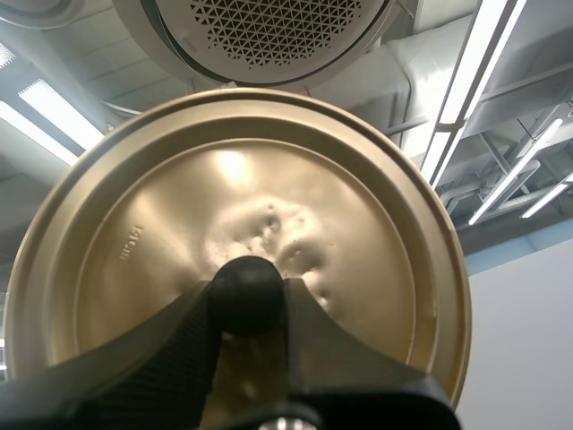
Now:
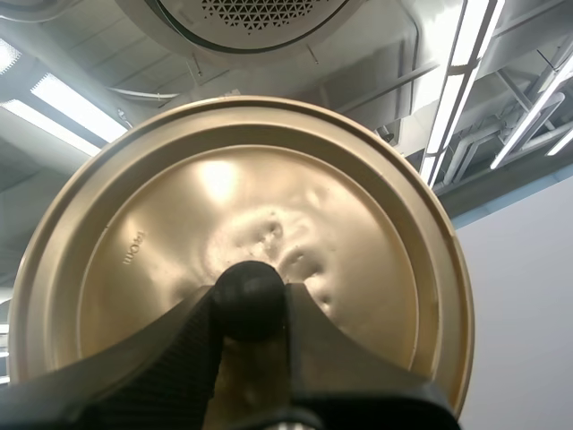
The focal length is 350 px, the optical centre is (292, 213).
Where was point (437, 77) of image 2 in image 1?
[425, 132]
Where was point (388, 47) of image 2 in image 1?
[381, 99]
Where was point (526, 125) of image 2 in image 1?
[505, 186]
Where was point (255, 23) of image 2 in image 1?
[257, 59]
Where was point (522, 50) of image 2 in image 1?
[504, 117]
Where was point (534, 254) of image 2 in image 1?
[520, 321]
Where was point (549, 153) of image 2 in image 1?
[523, 216]
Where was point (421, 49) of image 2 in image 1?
[412, 104]
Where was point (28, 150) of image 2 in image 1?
[5, 154]
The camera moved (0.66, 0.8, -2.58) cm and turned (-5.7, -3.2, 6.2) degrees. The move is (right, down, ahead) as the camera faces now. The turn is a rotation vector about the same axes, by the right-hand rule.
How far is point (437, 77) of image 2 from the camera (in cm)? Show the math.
Match in image 1: (425, 132)
Lens distortion: small
With the camera's turn undone = (425, 132) rotated by (5.7, 3.2, -6.2) degrees = (440, 76)
Disparity in x = 440 - 437 = 3 px, too small to triangulate
Depth by eye ≈ 226.6 cm
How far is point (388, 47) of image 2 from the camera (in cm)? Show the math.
Match in image 1: (381, 99)
Lens distortion: small
With the camera's turn undone = (381, 99) rotated by (5.7, 3.2, -6.2) degrees = (391, 46)
Disparity in x = 391 - 388 = 3 px, too small to triangulate
Depth by eye ≈ 193.2 cm
